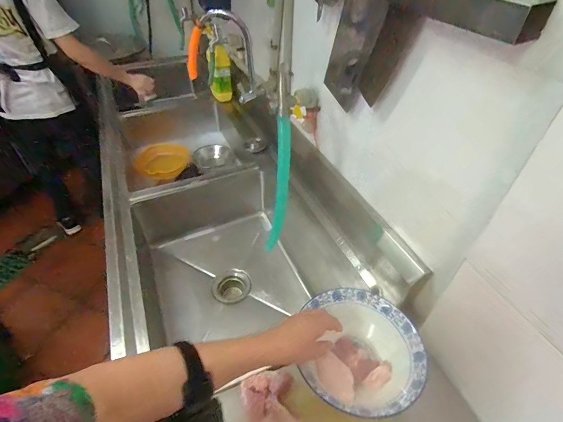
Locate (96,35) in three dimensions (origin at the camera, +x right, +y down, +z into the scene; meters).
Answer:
(-0.894, -0.849, 1.532)

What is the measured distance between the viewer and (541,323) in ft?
1.44

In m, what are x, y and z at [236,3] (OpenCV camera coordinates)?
(-0.157, -0.732, 1.117)

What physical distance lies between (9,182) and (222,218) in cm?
72.4

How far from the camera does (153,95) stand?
1.46 m

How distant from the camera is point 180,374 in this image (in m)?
0.36

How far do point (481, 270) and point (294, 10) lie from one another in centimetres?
73.4

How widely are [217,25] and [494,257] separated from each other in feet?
3.59

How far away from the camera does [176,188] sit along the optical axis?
3.113 ft

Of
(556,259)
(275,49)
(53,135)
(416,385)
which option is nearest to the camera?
(556,259)

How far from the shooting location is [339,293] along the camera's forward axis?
24.18 inches

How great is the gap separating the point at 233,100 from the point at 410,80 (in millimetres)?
948

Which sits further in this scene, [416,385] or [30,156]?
[30,156]

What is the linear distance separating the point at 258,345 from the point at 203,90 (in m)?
1.57

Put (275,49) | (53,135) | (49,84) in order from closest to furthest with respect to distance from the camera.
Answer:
(275,49) < (49,84) < (53,135)

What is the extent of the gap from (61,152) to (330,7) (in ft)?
4.15

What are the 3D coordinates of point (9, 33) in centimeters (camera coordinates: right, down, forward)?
(-90.3, -58.8, 105.1)

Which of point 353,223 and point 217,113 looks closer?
point 353,223

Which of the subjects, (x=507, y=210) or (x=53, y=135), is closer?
(x=507, y=210)

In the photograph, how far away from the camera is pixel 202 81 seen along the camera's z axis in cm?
167.1

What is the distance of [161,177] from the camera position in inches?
46.62

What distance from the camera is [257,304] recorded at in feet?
2.93

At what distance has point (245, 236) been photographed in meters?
1.09
